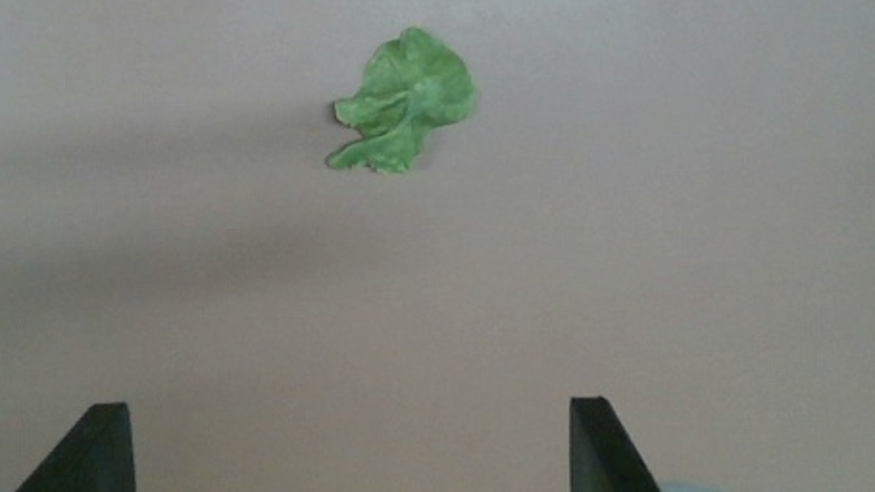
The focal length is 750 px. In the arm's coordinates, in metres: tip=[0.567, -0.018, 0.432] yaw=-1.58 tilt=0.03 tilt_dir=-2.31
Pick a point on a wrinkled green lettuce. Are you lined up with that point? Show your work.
Wrinkled green lettuce: pixel (418, 89)
Spot straight below the gripper: (373, 142)
Offset right in the picture ≈ 0.036 m
Offset up in the picture ≈ 0.041 m
Picture right, in the arm's axes = (cos(yaw), sin(yaw)) = (cos(-1.58), sin(-1.58)) = (-0.009, -1.000)
Picture up, in the arm's axes = (-sin(yaw), cos(yaw)) = (1.000, -0.009)
Move = offset right × picture right + offset up × picture up = 0.036 × (-0.009, -1.000) + 0.041 × (1.000, -0.009) = (0.041, -0.036) m
Goal = tip + move = (0.567, -0.018) + (0.041, -0.036) = (0.608, -0.054) m
Distance to move = √(0.041² + (-0.036)²) = 0.055 m
Lined up (within 0.02 m)? 0.055 ≥ 0.02, so no
